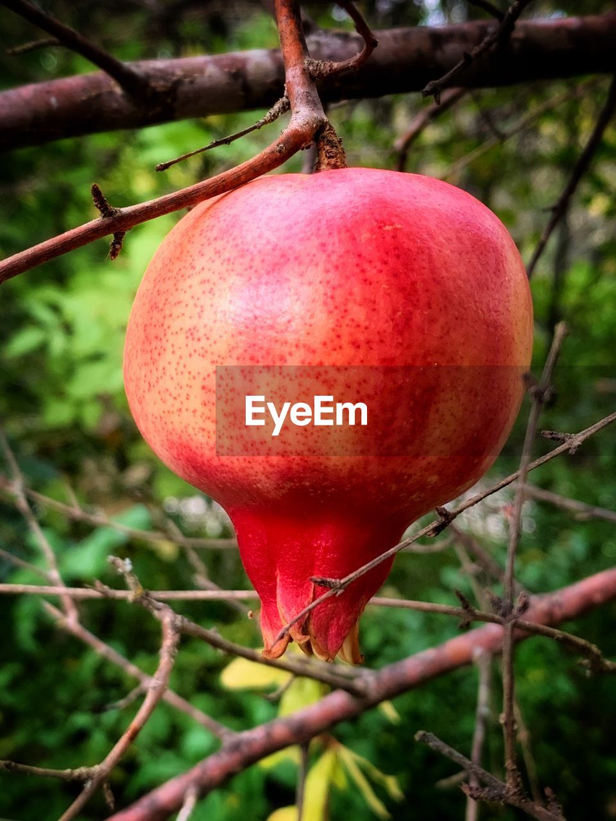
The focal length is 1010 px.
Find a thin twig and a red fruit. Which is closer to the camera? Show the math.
Thin twig: at (512, 553), depth ≈ 21.3 cm
Red fruit: at (329, 316), depth ≈ 18.1 cm
Depths: 18.1 < 21.3
Closer to the camera: red fruit
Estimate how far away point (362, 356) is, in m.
0.182
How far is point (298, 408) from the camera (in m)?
0.187
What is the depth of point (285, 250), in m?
0.186
